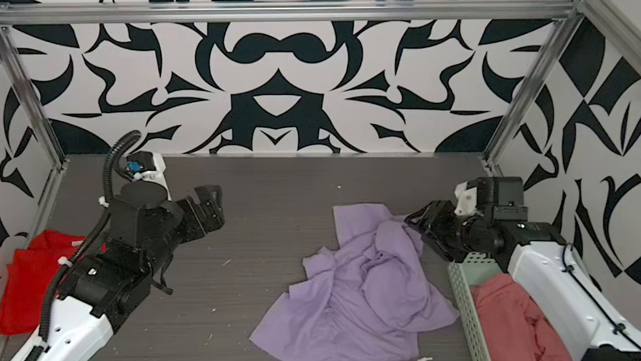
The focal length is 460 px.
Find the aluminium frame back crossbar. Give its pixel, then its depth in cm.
(6, 15), 95.3 cm
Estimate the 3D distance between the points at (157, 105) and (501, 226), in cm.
83.7
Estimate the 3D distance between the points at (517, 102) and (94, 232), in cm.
105.4
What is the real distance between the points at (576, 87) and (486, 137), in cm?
28.3
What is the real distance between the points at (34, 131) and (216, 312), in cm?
68.1
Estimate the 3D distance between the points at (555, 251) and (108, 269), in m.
0.548
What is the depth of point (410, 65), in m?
1.075
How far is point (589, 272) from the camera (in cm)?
91.2
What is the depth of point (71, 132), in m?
1.222
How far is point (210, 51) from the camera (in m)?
1.049
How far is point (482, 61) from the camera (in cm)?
107.5
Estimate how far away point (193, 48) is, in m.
1.045
